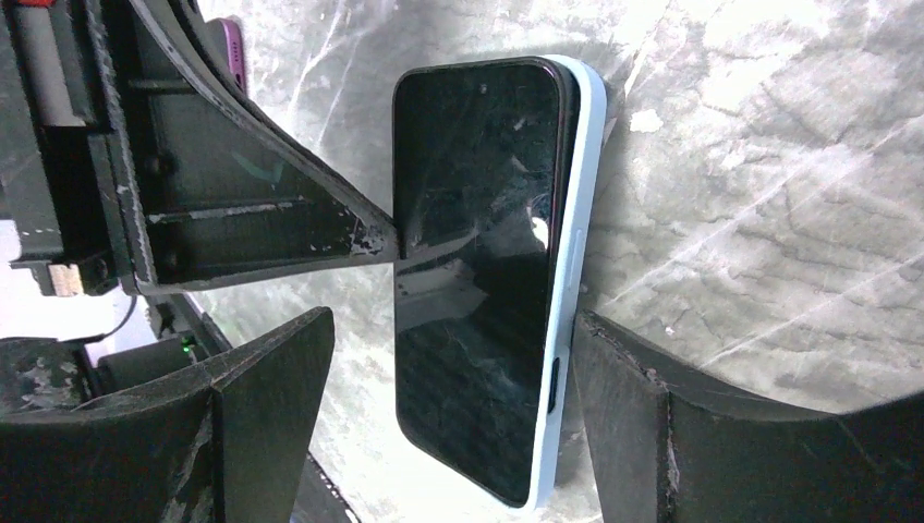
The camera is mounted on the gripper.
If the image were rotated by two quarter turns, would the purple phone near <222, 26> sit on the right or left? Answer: right
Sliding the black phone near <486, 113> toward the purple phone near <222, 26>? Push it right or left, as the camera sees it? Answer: left
